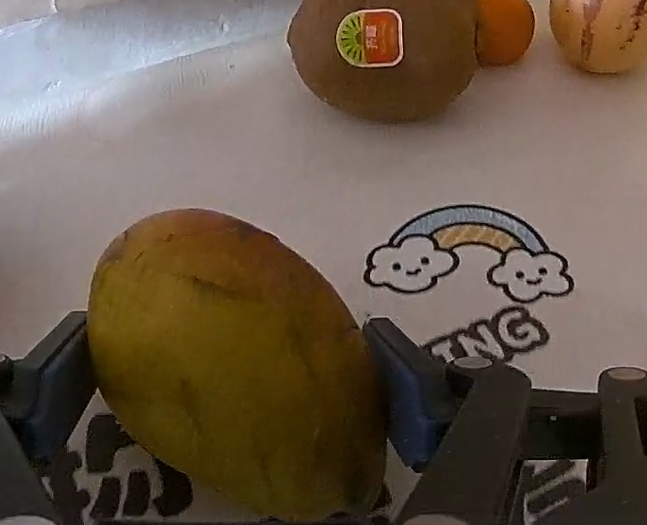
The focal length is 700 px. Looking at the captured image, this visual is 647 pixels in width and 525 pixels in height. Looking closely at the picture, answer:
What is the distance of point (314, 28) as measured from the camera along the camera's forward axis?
21.6 centimetres

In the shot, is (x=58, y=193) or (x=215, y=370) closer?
(x=215, y=370)

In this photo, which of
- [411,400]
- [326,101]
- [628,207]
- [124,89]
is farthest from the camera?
[124,89]

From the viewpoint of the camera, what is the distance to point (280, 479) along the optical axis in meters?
0.117

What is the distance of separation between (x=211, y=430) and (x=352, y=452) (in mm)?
24

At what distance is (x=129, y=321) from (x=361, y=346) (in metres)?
0.039

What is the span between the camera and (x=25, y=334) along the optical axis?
0.596ft

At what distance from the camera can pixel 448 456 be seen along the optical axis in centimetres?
7.4

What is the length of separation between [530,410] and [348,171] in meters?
0.140

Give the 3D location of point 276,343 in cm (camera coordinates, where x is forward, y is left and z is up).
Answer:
(11.1, 0.7, -1.3)

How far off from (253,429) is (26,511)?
2.18 inches

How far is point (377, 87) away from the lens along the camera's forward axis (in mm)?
214

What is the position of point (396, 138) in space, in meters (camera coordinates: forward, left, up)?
(0.231, -0.025, 0.041)

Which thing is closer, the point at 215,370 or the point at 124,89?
the point at 215,370

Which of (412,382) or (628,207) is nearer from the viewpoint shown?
(412,382)

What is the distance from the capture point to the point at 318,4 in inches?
8.53

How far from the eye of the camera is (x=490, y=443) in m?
0.078

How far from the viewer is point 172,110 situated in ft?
0.801

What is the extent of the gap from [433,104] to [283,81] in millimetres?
62

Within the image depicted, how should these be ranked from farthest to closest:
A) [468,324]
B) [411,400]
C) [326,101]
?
[326,101] > [468,324] > [411,400]

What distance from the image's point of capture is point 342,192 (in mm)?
216

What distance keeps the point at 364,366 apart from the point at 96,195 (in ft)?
0.437

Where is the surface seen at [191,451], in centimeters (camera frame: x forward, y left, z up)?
(11.8, 2.2, -3.3)
